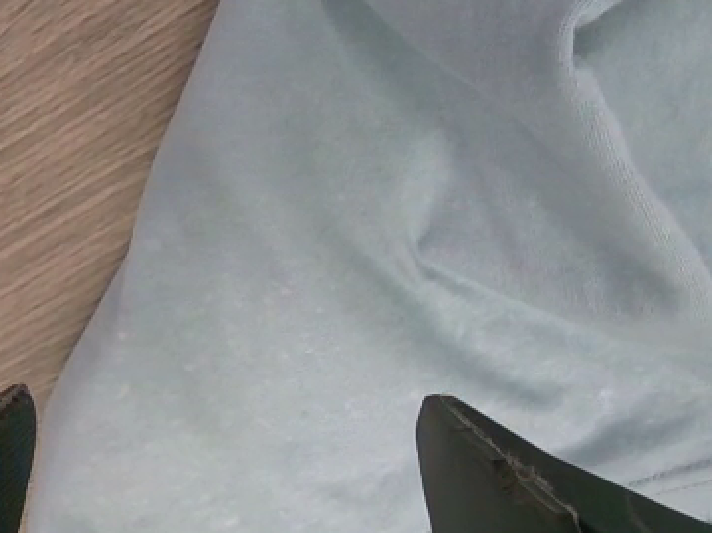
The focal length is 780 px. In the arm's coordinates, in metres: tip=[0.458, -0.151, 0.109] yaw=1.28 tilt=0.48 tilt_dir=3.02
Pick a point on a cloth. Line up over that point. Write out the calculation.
Cloth: pixel (659, 36)
Spot straight below the gripper: (256, 274)
Error right in the picture ≈ 0.101 m
Error up in the picture ≈ 0.063 m
Picture right, in the arm's axes = (cos(yaw), sin(yaw)) = (cos(1.28), sin(1.28)) = (0.287, 0.958)
Picture up, in the arm's axes = (-sin(yaw), cos(yaw)) = (-0.958, 0.287)
Move = error right · picture right + error up · picture up = 0.101 · (0.287, 0.958) + 0.063 · (-0.958, 0.287) = (-0.031, 0.115) m
Goal = tip + move = (0.458, -0.151) + (-0.031, 0.115) = (0.427, -0.036) m
Distance to move = √((-0.031)² + 0.115²) = 0.119 m
Lined up to begin with (within 0.02 m)? 0.119 ≥ 0.02, so no
